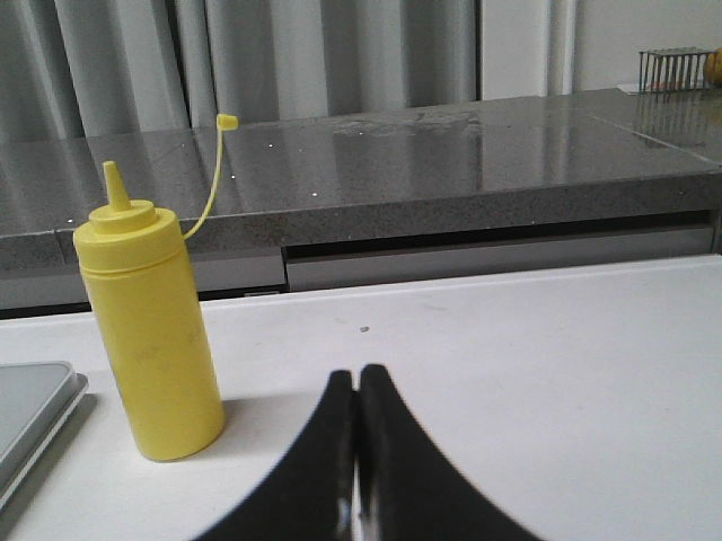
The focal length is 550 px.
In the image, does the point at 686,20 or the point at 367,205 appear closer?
the point at 367,205

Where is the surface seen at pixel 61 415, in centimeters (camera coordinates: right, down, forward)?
(-21.4, 11.5, 40.6)

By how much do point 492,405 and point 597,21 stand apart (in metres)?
0.961

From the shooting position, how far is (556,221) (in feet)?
1.870

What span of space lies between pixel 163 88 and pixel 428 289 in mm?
786

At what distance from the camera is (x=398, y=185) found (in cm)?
61.7

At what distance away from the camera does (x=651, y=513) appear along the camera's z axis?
31.2 cm

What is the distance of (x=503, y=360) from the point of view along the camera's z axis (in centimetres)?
46.0

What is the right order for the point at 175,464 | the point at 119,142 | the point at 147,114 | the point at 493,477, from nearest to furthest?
the point at 493,477 < the point at 175,464 < the point at 119,142 < the point at 147,114

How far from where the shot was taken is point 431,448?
8.3 cm

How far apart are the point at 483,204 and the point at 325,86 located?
658 millimetres

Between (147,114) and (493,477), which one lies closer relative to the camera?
(493,477)

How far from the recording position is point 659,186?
0.559 meters

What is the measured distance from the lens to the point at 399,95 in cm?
113.8

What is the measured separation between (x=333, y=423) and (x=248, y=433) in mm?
341

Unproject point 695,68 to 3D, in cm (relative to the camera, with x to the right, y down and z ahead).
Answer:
(61.5, -34.4, 101.9)

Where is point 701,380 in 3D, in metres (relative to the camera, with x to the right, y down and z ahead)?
(0.253, 0.091, 0.413)

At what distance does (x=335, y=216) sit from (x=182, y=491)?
298mm

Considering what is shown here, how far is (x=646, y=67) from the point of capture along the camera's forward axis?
1.039 metres

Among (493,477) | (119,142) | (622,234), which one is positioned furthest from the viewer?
(119,142)

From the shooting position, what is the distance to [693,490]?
0.323m

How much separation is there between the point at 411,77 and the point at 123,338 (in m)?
0.922

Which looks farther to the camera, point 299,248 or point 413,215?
point 299,248
